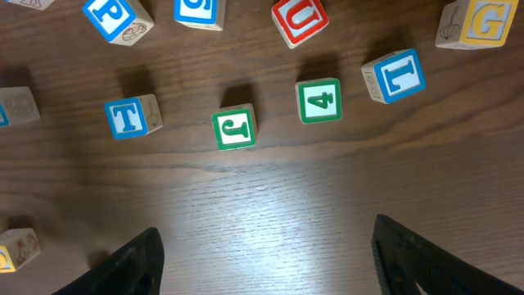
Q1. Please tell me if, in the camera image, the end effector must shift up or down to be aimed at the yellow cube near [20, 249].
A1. down

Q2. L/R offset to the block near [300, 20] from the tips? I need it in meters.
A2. 0.027 to the right

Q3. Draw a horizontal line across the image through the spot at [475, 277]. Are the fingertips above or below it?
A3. above

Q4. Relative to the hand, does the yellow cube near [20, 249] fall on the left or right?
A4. left

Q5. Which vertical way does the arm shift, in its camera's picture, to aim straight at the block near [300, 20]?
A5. up

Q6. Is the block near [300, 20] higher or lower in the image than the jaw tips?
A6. higher

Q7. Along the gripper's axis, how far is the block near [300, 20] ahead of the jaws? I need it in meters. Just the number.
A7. 0.128

